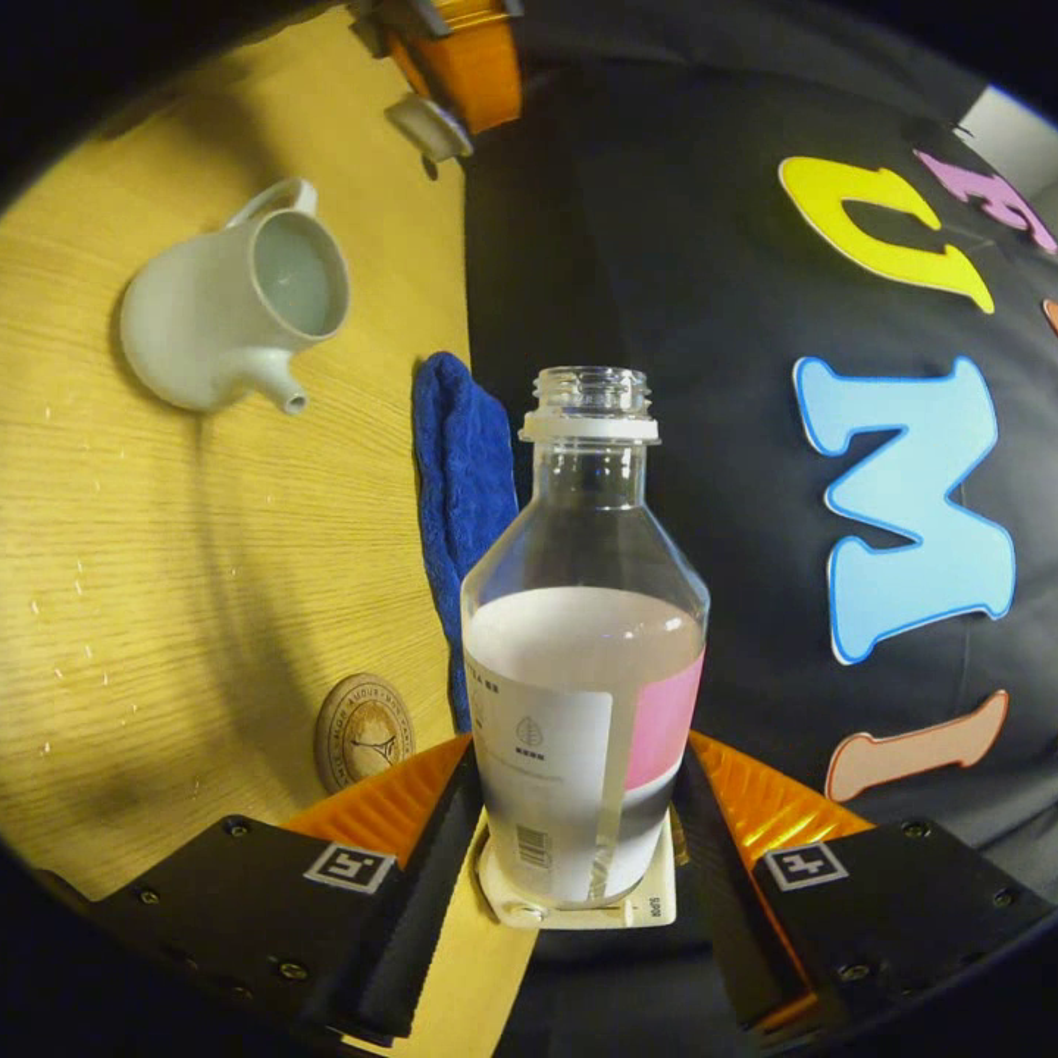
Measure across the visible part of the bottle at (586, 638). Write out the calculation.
Real span ≈ 5.0 cm
Endpoints: (463, 638), (704, 638)
Span in the image = 704 − 463 = 241 px
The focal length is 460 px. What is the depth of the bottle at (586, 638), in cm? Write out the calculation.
Depth = focal length × real span / span in the image = 460 × 5.0 / 241 = 9.5 cm
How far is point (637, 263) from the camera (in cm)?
42.7
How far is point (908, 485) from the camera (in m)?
0.41
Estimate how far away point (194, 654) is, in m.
0.14
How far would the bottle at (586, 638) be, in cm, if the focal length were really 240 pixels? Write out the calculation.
Depth = focal length × real span / span in the image = 240 × 5.0 / 241 = 5.0 cm
